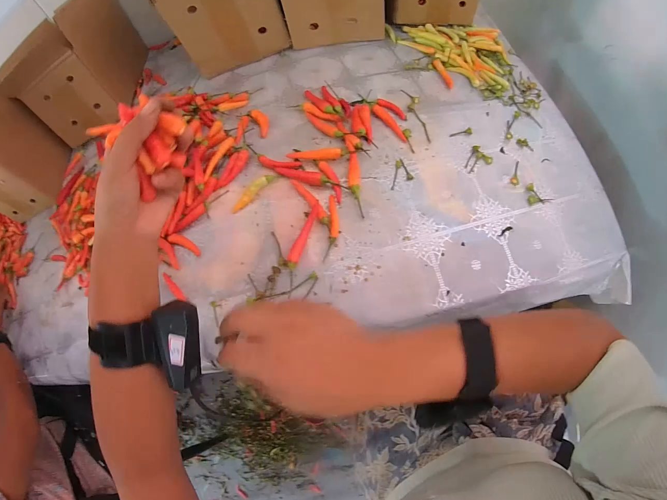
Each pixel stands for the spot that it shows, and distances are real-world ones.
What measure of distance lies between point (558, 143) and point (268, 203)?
0.40m

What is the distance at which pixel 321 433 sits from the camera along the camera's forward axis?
0.89 m

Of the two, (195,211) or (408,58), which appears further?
(408,58)

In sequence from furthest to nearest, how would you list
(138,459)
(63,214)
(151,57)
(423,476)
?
(151,57) → (63,214) → (423,476) → (138,459)

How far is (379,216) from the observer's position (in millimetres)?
332

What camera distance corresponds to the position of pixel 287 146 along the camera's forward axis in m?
0.38

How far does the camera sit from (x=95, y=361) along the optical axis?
0.638 feet

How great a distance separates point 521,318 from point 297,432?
92.1cm

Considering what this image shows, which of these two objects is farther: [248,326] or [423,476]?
[423,476]

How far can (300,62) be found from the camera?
438 millimetres

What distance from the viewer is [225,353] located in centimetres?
22.1

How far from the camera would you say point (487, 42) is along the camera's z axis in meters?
0.40

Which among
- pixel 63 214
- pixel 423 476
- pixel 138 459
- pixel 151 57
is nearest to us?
pixel 138 459

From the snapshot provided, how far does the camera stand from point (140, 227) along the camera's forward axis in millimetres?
217

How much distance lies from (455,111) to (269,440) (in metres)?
1.04

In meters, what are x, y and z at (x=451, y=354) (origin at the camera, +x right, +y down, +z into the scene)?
(0.081, 0.070, 0.200)

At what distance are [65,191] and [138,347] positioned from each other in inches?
16.18

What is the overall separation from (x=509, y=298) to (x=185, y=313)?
0.990ft

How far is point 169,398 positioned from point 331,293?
0.18 meters

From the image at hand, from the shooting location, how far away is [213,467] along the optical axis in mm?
884

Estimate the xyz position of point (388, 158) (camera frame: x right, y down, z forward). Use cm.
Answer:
(6.3, -10.7, 35.7)

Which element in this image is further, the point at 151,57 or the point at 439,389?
the point at 151,57

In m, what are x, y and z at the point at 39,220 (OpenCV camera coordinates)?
(-0.525, -0.073, 0.391)
